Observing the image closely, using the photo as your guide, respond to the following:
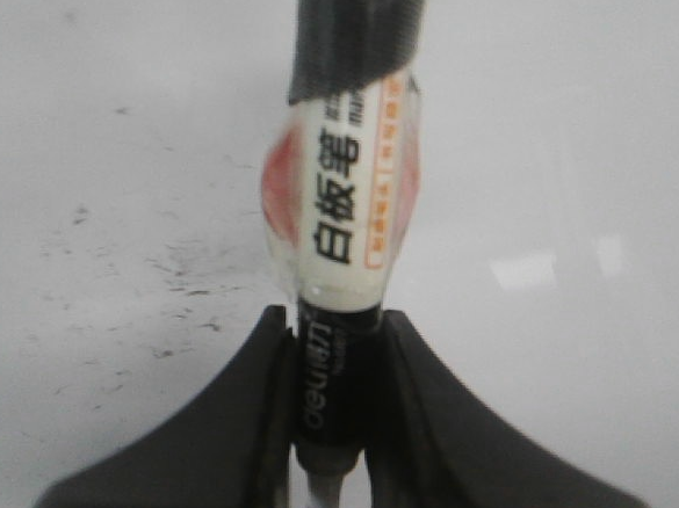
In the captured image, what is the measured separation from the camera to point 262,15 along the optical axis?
16.5 cm

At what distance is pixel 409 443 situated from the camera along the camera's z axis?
0.264 feet

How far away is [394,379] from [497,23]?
127 millimetres

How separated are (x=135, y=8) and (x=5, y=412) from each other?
0.580 feet

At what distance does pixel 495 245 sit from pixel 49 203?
0.160 meters

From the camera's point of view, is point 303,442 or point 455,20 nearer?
point 303,442

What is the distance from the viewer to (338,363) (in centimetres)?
10.5

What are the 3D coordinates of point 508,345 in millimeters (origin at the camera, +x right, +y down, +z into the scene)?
(72, 38, 245)

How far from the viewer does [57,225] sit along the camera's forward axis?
198 millimetres

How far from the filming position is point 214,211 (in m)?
0.199

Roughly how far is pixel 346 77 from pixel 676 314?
0.219 m

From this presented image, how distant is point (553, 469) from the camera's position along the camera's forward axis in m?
0.071

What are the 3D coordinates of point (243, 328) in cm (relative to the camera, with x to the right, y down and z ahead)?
(-3.8, 3.0, 22.9)

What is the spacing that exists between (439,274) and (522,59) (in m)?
0.085

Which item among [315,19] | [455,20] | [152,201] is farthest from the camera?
[152,201]

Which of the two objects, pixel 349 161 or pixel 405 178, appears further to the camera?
pixel 405 178

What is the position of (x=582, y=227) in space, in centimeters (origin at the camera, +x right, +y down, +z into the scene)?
(9.2, -1.0, 21.7)

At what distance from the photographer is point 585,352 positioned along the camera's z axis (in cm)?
25.0

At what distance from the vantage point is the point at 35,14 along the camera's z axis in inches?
6.33

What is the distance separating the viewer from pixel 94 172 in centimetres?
18.8

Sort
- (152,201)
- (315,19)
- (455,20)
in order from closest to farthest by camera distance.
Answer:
(315,19), (455,20), (152,201)

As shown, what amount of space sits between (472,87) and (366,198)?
0.362ft

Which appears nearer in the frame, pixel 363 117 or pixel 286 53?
pixel 363 117
